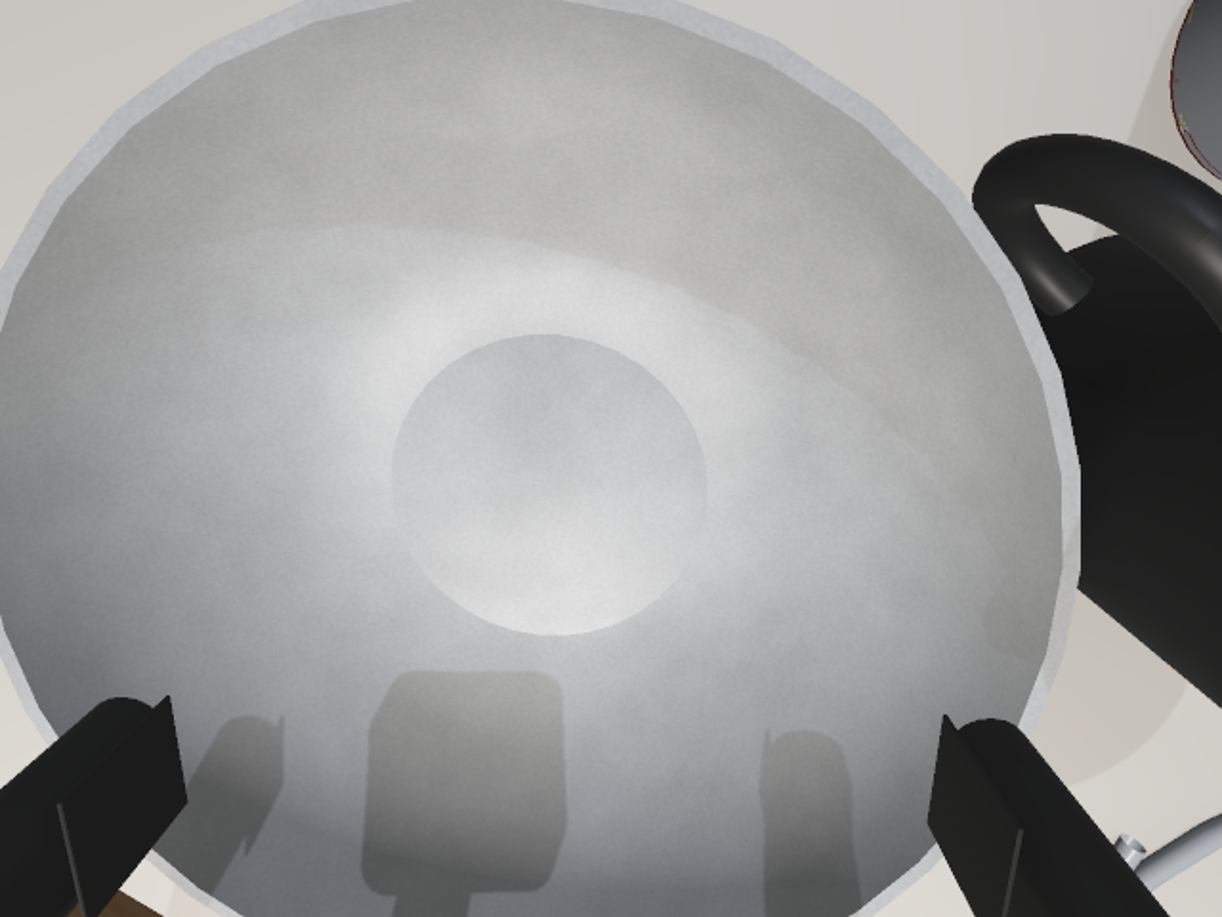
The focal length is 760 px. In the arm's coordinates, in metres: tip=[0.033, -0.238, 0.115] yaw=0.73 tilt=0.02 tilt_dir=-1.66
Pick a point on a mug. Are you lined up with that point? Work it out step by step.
Mug: pixel (1131, 375)
Spot straight below the gripper: (591, 537)
Offset right in the image ≈ 0.089 m
Offset up in the image ≈ 0.053 m
Image right, in the arm's axes = (cos(yaw), sin(yaw)) = (cos(0.73), sin(0.73)) = (0.745, 0.667)
Image up, in the arm's axes = (-sin(yaw), cos(yaw)) = (-0.667, 0.745)
Move = offset right · image right + offset up · image up = 0.089 · (0.745, 0.667) + 0.053 · (-0.667, 0.745) = (0.031, 0.099) m
Target = tip + move = (0.033, -0.238) + (0.031, 0.099) = (0.064, -0.139) m
Length of the move = √(0.031² + 0.099²) = 0.104 m
Lined up (within 0.02 m)? 0.104 ≥ 0.02, so no
